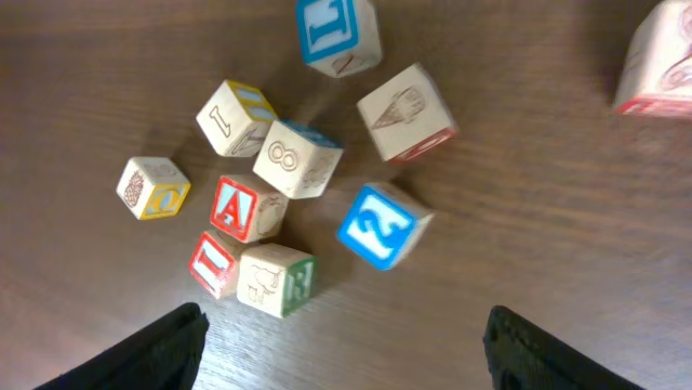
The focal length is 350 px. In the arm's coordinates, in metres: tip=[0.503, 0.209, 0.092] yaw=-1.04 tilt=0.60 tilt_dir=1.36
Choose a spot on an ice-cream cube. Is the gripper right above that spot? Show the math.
Ice-cream cube: at (408, 112)
Going straight down, the gripper lands at: (429, 254)
Gap right in the image ≈ -0.003 m
Gap up in the image ≈ 0.069 m
Image right, in the arm's axes = (cos(yaw), sin(yaw)) = (cos(-1.04), sin(-1.04)) = (0.506, -0.862)
Image up, in the arm's axes = (-sin(yaw), cos(yaw)) = (0.862, 0.506)
Move = gap right × image right + gap up × image up = -0.003 × (0.506, -0.862) + 0.069 × (0.862, 0.506) = (0.058, 0.037) m
Target = tip + move = (0.503, 0.209) + (0.058, 0.037) = (0.561, 0.246) m
Length of the move = √(0.058² + 0.037²) = 0.069 m
Lined up (within 0.02 m)? 0.069 ≥ 0.02, so no
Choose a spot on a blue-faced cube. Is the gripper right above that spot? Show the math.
Blue-faced cube: at (385, 225)
Going straight down, the gripper lands at: (429, 254)
Gap right in the image ≈ -0.014 m
Gap up in the image ≈ 0.018 m
Image right, in the arm's axes = (cos(yaw), sin(yaw)) = (cos(-1.04), sin(-1.04)) = (0.506, -0.862)
Image up, in the arm's axes = (-sin(yaw), cos(yaw)) = (0.862, 0.506)
Move = gap right × image right + gap up × image up = -0.014 × (0.506, -0.862) + 0.018 × (0.862, 0.506) = (0.008, 0.021) m
Target = tip + move = (0.503, 0.209) + (0.008, 0.021) = (0.511, 0.230) m
Length of the move = √(0.008² + 0.021²) = 0.022 m
Lined up (within 0.02 m)? 0.022 ≥ 0.02, so no
